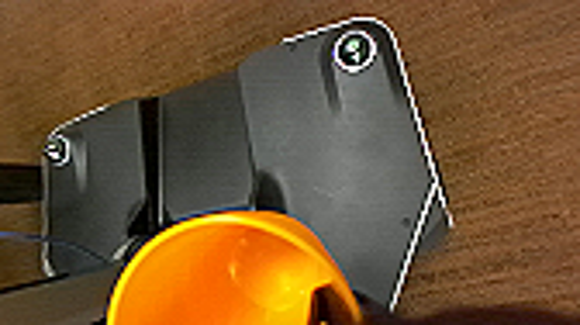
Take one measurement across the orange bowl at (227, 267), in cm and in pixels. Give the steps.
True size ≈ 8.3 cm
Endpoints: (126, 267), (336, 267)
Size in the image = 336 − 126 = 210 px
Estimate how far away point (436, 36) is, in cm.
51.4
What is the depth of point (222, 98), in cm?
53.4
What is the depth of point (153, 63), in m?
0.792
